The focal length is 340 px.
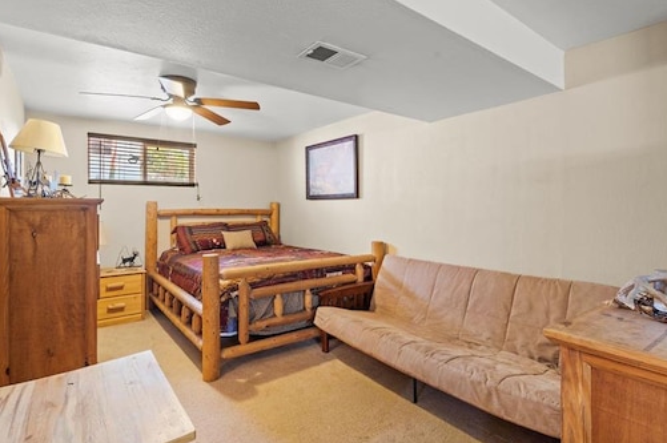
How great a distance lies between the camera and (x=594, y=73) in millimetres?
2008

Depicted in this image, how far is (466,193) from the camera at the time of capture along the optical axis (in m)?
2.74

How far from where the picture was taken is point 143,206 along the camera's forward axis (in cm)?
416

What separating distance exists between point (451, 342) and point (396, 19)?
75.9 inches

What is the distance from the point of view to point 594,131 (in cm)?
204

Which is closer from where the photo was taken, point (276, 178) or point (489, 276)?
point (489, 276)

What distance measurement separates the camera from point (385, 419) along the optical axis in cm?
204

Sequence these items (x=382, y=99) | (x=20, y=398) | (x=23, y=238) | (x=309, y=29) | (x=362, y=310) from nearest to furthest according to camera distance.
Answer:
(x=20, y=398)
(x=309, y=29)
(x=23, y=238)
(x=382, y=99)
(x=362, y=310)

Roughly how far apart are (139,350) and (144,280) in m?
1.04

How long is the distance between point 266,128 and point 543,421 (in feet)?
12.6

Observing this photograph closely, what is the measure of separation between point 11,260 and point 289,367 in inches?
72.7

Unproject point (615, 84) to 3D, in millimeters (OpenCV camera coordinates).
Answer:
(1604, -784, 1930)

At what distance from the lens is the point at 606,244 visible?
202cm

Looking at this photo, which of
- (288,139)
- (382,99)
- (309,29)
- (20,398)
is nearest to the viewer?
(20,398)

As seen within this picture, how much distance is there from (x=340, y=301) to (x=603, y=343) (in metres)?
2.12

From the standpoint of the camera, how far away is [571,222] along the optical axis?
216 cm

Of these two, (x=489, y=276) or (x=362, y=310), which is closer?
(x=489, y=276)

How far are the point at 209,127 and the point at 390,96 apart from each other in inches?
106

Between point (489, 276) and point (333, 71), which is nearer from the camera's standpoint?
point (333, 71)

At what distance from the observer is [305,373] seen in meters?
2.58

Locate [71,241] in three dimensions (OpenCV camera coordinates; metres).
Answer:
(-1.47, 0.11, 1.91)

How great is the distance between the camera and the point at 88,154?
3.83m

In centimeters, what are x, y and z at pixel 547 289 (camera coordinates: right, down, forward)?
(135, 42, 219)
